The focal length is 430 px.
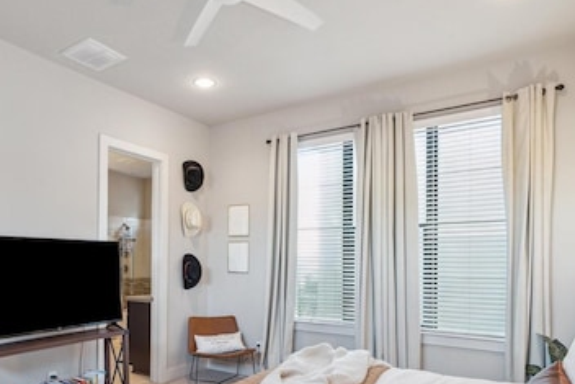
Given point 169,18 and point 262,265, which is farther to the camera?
point 262,265

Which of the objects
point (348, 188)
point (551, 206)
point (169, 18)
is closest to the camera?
point (169, 18)

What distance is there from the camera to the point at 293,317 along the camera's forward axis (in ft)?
13.6

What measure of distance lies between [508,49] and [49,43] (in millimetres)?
3310

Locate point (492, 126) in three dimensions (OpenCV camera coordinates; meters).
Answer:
(1.57, -0.47, 3.72)

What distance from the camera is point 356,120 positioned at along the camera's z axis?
4.23 metres

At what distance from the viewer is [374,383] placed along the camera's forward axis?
7.14 feet

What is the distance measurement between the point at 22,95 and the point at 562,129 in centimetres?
391

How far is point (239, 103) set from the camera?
14.4 feet

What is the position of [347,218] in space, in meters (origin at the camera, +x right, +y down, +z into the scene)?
(0.54, 0.27, 4.19)

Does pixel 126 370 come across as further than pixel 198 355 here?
No

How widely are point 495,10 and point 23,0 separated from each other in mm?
2864

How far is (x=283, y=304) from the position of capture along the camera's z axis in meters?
4.15

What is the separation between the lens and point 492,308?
11.5 feet

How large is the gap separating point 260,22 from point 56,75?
1.68 m

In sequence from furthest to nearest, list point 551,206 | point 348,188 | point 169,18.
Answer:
1. point 348,188
2. point 551,206
3. point 169,18

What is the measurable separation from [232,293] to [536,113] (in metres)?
3.08

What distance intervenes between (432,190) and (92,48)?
2.91 meters

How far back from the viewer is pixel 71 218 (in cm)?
329

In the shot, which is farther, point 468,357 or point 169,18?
point 468,357

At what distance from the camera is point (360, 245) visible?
153 inches

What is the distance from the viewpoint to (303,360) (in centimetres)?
225

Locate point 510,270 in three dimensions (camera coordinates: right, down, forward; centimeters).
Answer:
(163, 61, 339)
